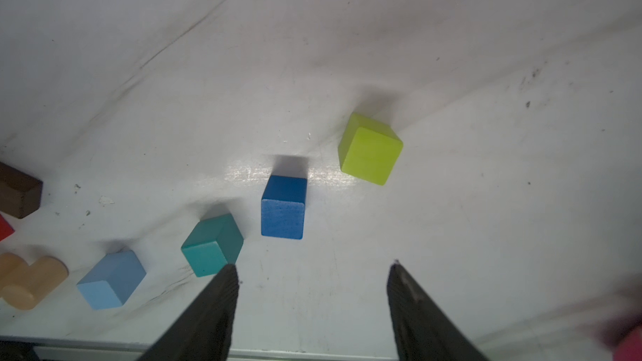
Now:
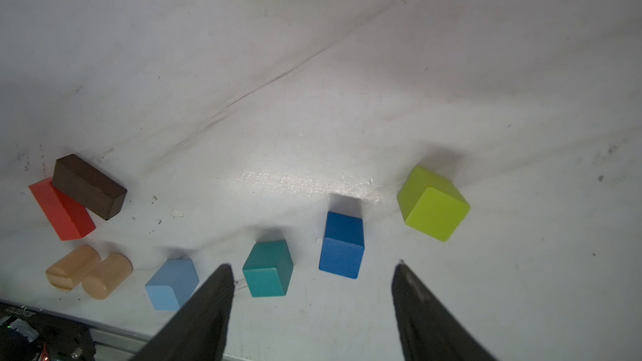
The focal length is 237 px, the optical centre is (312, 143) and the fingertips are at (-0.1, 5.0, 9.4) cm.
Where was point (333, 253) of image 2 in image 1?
[273, 215]
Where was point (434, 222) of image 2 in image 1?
[371, 167]
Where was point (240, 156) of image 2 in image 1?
[165, 126]
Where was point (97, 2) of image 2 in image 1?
out of view
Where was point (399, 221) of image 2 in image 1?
[341, 174]
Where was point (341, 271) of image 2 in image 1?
[285, 232]
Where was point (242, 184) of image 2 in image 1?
[173, 157]
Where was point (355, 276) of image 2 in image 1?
[300, 236]
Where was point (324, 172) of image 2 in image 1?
[259, 132]
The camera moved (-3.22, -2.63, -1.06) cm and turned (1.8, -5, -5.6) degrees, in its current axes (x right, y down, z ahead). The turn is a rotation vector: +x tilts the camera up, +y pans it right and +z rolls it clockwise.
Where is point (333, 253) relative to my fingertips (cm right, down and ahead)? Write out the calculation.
Match in image 1: (273, 215)
Lens distortion: small
Without the rotation = (273, 215) rotated by (-1.8, 5, 5.6) degrees = (287, 219)
Parallax in x = 287 - 333 = -46 px
Pixels from centre = 287 - 312 = -25 px
Depth = (focal length × move right - pixels from centre × move ahead) / parallax = (237 × (-3.22) - (-25) × (-1.06)) / (-46) = (-763.14 - 26.5) / (-46) = -789.64 / (-46) = 17.2 cm
Right of the camera ≈ 1.5 cm
Down from the camera ≈ 7.5 cm
From the fingertips = (right, down, depth) - fingertips = (1.5, 7.5, 17.2) - (-0.1, 5.0, 9.4) = (1.6, 2.5, 7.8) cm
Between the fingers? no
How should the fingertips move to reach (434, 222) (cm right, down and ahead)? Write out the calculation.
Match in image 1: (371, 167)
Lens distortion: small
Without the rotation = (371, 167) rotated by (-1.8, 5, 5.6) degrees = (391, 182)
Parallax in x = 391 - 434 = -43 px
Pixels from centre = 391 - 312 = 79 px
Depth = (focal length × move right - pixels from centre × move ahead) / parallax = (237 × (-3.22) - 79 × (-1.06)) / (-43) = (-763.14 - (-83.74)) / (-43) = -679.4 / (-43) = 15.8 cm
Right of the camera ≈ 8.2 cm
Down from the camera ≈ 4.9 cm
From the fingertips = (right, down, depth) - fingertips = (8.2, 4.9, 15.8) - (-0.1, 5.0, 9.4) = (8.3, -0.1, 6.4) cm
Between the fingers? no
